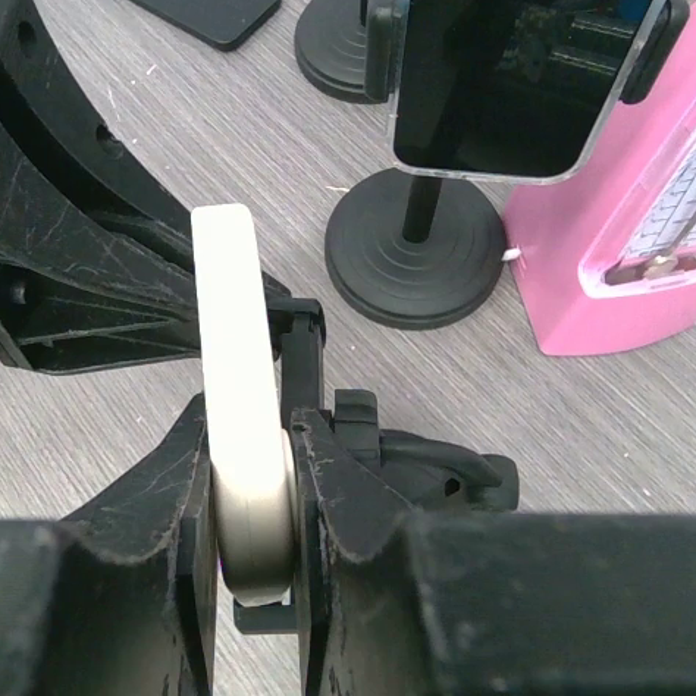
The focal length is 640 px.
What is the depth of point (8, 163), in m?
0.130
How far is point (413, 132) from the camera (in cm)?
23.9
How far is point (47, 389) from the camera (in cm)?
40.3
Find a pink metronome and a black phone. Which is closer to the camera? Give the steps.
Pink metronome: pixel (630, 237), depth ≈ 29.8 cm
Black phone: pixel (519, 58), depth ≈ 20.5 cm
Compare the depths: 20.5 < 29.8
Answer: black phone
